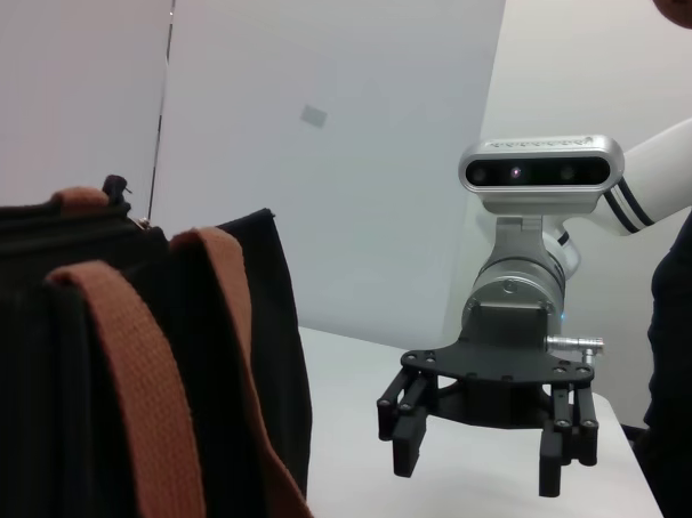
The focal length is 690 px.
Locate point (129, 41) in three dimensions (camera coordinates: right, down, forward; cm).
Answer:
(-23.2, -23.4, 75.5)

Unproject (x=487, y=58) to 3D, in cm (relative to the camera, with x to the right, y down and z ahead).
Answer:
(16.1, -22.9, 80.1)

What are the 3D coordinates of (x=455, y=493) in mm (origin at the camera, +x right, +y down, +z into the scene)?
(75, 163, 483)

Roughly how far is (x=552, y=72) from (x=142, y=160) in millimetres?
1055

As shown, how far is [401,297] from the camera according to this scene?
2.825 ft

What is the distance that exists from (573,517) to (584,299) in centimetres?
143.4

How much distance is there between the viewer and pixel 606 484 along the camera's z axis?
55.1cm

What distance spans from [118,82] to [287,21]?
20.8 cm

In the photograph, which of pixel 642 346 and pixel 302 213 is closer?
pixel 302 213

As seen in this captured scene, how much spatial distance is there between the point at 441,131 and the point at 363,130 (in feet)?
0.301

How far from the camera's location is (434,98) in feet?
2.675

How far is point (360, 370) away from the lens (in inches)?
28.96

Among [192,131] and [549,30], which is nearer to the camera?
[192,131]

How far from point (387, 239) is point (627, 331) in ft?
3.962

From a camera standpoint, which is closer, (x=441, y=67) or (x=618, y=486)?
(x=618, y=486)

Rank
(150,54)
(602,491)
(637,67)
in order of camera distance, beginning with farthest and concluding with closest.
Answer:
(637,67)
(150,54)
(602,491)

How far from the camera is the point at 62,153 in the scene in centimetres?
67.8

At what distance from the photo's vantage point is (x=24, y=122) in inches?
24.42

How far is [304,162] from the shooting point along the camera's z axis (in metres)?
0.847

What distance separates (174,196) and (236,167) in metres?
0.086

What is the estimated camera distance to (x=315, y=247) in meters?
0.862

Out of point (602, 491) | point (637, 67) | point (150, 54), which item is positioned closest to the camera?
point (602, 491)

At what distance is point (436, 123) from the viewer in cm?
82.0
